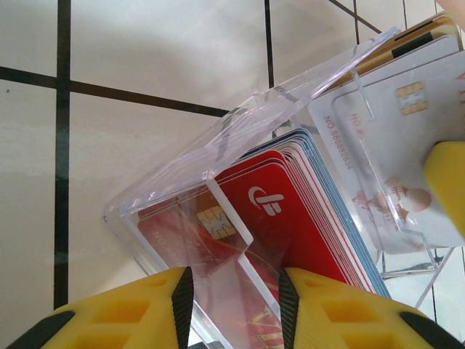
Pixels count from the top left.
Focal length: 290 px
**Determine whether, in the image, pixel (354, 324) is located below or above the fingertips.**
In the image, pixel (354, 324) is below the fingertips.

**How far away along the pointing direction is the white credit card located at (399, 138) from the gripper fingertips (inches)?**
Something like 1.6 inches.

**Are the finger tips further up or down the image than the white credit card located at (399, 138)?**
In the image, the finger tips appear further down.

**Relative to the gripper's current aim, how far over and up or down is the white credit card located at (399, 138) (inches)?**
Shift it 2.6 inches to the right and 1.4 inches up.

